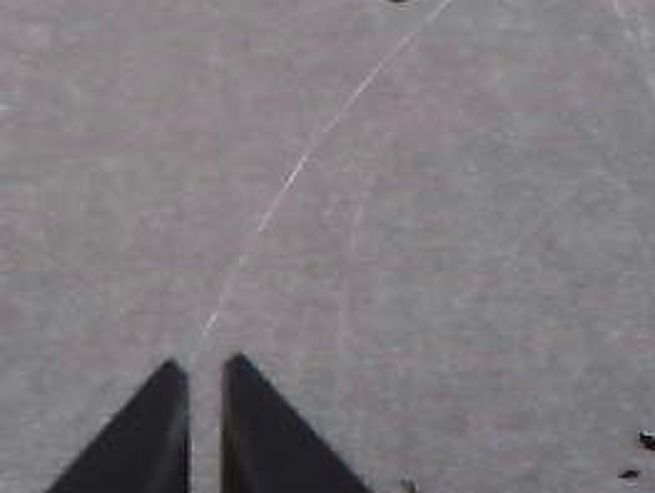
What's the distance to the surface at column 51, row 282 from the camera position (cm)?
about 31.0 cm

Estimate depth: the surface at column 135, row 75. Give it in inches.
about 15.8 in

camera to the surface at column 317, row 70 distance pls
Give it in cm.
about 41.5 cm

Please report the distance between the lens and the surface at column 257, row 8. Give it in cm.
about 45.0 cm

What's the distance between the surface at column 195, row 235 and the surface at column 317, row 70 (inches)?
about 4.3 in

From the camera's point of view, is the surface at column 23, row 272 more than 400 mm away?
nope

